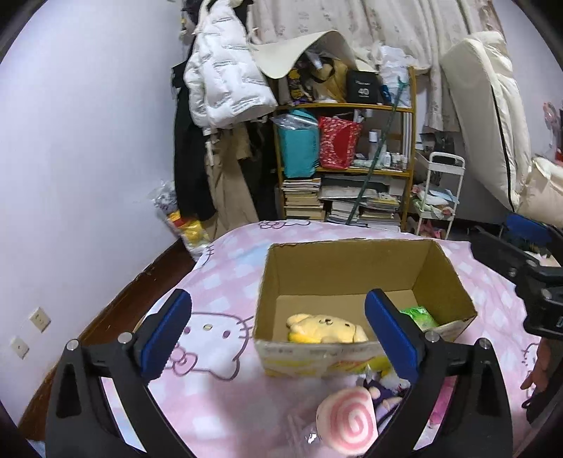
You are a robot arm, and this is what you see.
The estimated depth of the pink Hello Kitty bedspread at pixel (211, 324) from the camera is 32 cm.
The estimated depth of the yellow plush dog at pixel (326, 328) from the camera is 22 cm.
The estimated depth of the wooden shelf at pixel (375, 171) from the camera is 96 cm.
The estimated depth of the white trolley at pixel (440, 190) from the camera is 86 cm.
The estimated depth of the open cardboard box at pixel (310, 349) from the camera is 17 cm.
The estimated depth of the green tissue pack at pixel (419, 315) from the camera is 24 cm.
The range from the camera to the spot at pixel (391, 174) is 94 cm.
